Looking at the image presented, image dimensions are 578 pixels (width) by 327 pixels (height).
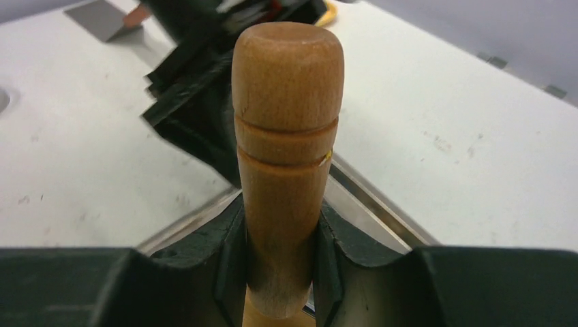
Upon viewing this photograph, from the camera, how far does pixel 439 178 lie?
1.040 ft

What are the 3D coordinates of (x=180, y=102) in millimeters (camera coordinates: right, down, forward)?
(-61, -35, 168)

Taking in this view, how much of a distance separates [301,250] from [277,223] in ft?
0.059

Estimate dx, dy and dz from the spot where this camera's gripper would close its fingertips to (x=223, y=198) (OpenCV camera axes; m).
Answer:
(-0.059, 0.017, 0.141)

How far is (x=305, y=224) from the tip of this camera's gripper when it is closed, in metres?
0.044

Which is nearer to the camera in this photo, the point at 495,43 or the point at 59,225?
the point at 59,225

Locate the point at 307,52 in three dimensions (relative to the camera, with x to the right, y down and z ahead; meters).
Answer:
(0.005, -0.029, 0.076)

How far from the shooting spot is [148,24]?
48.1 cm

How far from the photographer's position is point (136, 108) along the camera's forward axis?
1.195 ft

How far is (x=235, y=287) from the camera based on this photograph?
10.0cm

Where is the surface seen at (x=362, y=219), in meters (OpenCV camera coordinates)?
(0.074, 0.054, 0.285)

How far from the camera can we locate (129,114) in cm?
35.7

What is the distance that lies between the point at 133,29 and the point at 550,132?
0.609 meters

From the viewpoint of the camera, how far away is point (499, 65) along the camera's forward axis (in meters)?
0.468

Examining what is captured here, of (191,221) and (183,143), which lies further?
(191,221)

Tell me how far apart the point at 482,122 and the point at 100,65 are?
0.522m

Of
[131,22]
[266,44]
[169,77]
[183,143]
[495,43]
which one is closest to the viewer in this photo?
[266,44]

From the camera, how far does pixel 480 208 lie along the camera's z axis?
29.7cm

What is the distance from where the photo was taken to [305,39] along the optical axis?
0.078 m

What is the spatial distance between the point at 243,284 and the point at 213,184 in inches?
7.61

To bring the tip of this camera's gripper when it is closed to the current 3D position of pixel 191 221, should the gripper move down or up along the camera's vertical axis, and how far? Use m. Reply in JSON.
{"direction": "down", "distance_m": 0.036}

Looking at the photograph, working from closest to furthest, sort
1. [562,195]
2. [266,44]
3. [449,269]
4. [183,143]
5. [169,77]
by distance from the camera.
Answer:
[449,269]
[266,44]
[169,77]
[183,143]
[562,195]

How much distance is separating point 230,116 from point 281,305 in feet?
0.360

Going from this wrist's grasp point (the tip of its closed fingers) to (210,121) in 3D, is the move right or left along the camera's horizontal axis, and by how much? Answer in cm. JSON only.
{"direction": "left", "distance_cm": 4.5}

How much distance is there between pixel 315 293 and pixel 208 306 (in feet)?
0.237

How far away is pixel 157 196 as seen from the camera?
291 mm

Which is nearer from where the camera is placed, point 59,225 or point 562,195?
point 59,225
